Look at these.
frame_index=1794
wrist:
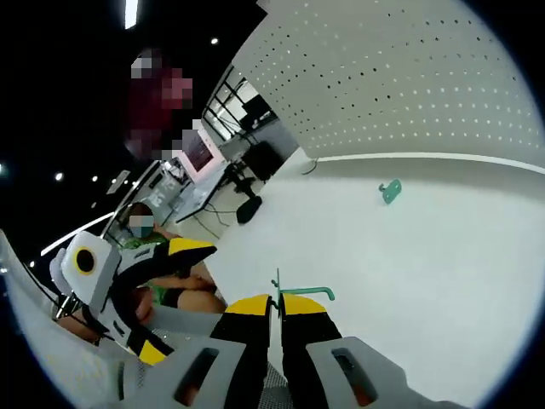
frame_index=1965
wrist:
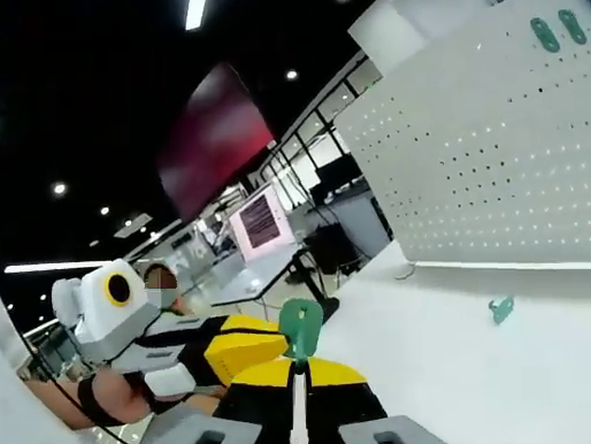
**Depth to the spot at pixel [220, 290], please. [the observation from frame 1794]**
I'd say 37 centimetres.

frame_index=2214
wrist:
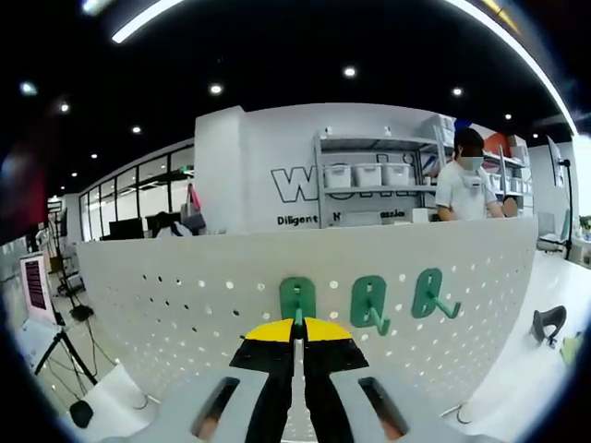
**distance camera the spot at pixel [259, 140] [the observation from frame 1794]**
254 centimetres or so.

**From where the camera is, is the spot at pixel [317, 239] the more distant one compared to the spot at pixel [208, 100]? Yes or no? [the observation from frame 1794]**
No.

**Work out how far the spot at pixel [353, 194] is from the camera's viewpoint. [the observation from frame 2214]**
It's about 244 centimetres away.

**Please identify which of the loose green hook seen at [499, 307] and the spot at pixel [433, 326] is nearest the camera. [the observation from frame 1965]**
The loose green hook seen at [499, 307] is nearer the lens.

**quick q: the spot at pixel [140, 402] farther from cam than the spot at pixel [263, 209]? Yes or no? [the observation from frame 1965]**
No.

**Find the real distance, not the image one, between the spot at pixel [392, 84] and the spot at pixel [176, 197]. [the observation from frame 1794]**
It's about 528 centimetres.

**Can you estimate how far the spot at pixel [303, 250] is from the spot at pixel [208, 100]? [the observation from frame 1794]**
Looks like 651 centimetres.

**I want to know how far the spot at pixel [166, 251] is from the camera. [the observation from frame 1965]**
The camera is 481 centimetres from the spot at pixel [166, 251].

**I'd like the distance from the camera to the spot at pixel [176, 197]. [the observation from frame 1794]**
The camera is 454 centimetres from the spot at pixel [176, 197].

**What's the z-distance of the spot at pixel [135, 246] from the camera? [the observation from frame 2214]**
14 centimetres.

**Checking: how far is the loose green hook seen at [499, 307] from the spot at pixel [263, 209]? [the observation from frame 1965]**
Roughly 76 centimetres in a straight line.

